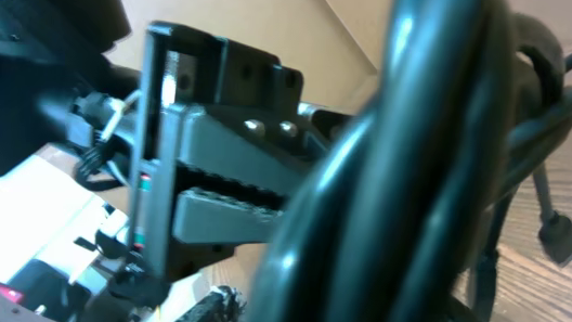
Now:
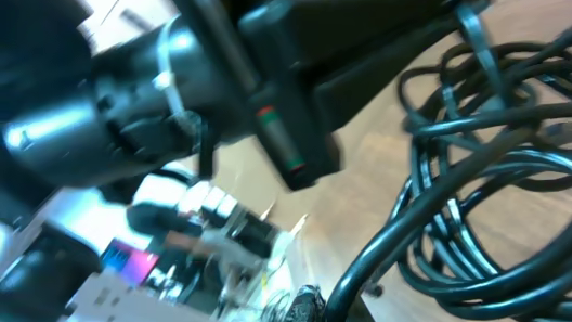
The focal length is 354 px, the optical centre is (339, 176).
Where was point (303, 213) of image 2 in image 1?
hidden
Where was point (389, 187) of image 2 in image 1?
hidden
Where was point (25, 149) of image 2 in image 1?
out of view
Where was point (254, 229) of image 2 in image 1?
hidden
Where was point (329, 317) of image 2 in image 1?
on the gripper
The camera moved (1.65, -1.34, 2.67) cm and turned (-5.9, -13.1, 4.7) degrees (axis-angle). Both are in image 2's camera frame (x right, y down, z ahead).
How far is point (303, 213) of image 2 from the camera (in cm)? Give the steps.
Same point in image 1: hidden, so can't triangulate
Estimated depth ≈ 101.3 cm
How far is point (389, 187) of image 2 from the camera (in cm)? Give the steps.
Same point in image 1: hidden, so can't triangulate
Estimated depth ≈ 71.1 cm
